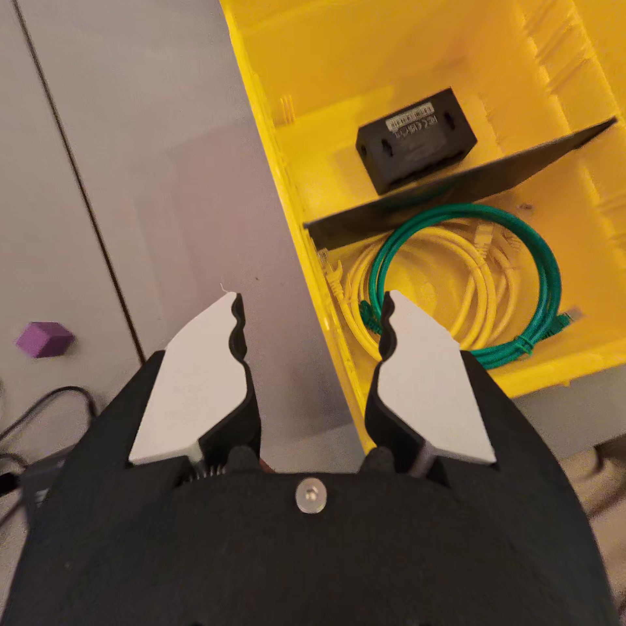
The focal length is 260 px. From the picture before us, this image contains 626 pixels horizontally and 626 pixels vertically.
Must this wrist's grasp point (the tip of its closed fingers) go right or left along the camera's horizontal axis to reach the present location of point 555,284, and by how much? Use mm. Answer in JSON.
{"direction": "right", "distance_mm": 167}

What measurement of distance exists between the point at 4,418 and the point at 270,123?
372mm

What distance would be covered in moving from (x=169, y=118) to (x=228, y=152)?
7.1 cm

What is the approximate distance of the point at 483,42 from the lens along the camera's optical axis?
0.22 metres

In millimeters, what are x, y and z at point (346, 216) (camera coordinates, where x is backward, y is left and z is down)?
(-168, -22, -62)

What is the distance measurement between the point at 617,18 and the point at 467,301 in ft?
0.57

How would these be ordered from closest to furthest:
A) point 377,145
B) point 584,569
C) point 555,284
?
point 584,569
point 555,284
point 377,145

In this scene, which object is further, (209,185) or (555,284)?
(209,185)

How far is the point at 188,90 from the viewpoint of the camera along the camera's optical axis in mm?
260

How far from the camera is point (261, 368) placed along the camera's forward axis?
0.24 meters

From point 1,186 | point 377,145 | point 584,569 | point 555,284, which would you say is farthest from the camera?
point 1,186

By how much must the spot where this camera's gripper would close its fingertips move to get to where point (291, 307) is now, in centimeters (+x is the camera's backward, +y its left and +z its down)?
(-9.8, 2.0, 0.5)

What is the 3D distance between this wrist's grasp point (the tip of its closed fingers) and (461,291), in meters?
0.15

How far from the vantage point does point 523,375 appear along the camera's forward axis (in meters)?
0.17

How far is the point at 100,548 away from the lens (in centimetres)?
4.5

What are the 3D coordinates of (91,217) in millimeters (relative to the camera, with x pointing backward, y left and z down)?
(-269, 227, -98)

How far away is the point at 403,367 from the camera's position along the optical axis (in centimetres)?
8.2

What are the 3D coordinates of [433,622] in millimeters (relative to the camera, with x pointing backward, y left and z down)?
(-36, -17, 43)

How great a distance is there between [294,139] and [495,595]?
0.29 metres

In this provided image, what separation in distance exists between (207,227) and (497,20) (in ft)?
0.93

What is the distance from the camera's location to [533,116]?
0.20m

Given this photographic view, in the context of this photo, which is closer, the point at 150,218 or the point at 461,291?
the point at 461,291

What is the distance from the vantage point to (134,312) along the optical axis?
0.818ft

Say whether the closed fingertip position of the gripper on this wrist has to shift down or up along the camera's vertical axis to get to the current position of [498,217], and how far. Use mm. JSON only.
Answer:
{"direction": "up", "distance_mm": 59}

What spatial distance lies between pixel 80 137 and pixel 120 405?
33.4cm

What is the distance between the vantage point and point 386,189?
226mm

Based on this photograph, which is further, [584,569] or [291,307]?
[291,307]
